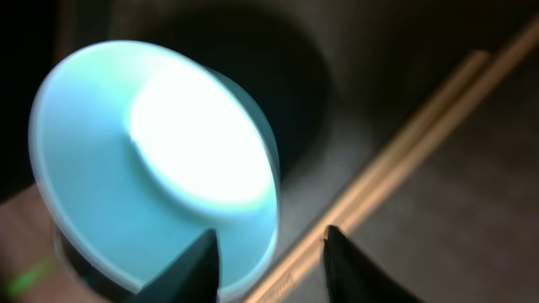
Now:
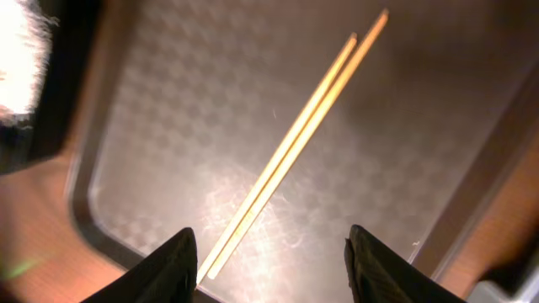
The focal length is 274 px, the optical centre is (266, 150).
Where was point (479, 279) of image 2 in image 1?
out of view
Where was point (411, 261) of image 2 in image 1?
out of view
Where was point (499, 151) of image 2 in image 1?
out of view
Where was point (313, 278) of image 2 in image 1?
out of view
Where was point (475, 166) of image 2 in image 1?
out of view
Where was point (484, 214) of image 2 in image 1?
out of view
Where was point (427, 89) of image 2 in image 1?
out of view
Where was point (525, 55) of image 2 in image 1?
out of view
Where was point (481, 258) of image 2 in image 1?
out of view
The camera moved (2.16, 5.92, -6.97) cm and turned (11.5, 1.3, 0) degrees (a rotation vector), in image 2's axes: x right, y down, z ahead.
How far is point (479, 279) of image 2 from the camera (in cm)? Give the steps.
Match in image 1: out of view, so can't triangulate
Depth ~ 18.6 cm
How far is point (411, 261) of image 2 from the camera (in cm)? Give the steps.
Match in image 1: out of view, so can't triangulate
Depth ~ 19.5 cm
